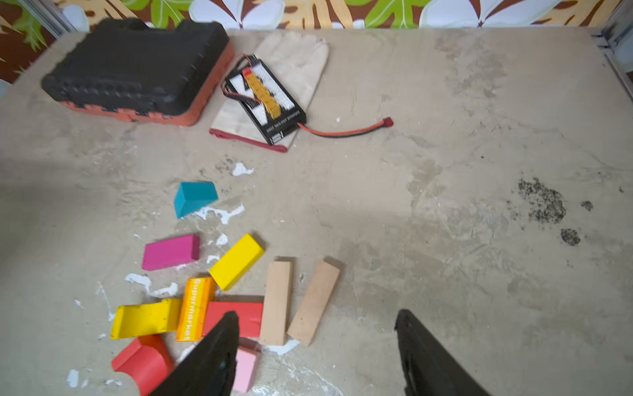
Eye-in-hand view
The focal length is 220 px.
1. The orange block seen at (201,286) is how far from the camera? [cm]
approximately 24.7 centimeters
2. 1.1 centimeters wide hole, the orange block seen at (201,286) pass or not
no
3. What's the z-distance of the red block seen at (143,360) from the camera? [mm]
approximately 219 millimeters
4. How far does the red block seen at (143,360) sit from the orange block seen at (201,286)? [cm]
approximately 7.7 centimeters
